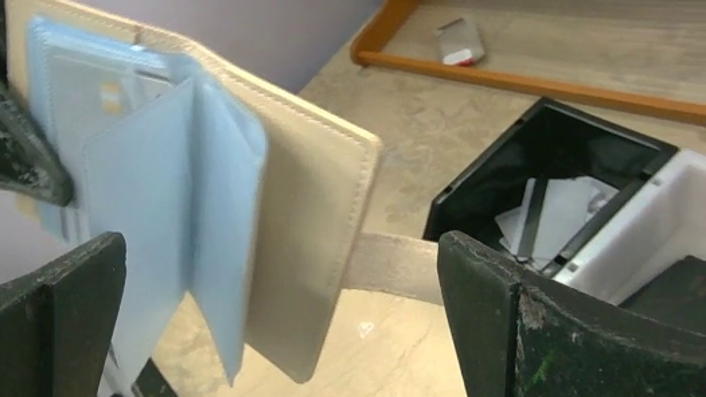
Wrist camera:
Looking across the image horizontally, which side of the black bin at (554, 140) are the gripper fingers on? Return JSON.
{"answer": "left"}

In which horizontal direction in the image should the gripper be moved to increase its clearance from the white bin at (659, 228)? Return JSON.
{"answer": "left"}

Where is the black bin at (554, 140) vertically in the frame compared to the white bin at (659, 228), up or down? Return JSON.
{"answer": "up"}

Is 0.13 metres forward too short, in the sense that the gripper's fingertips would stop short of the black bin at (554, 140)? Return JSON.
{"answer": true}

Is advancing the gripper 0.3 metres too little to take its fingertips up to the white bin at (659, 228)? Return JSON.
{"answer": false}

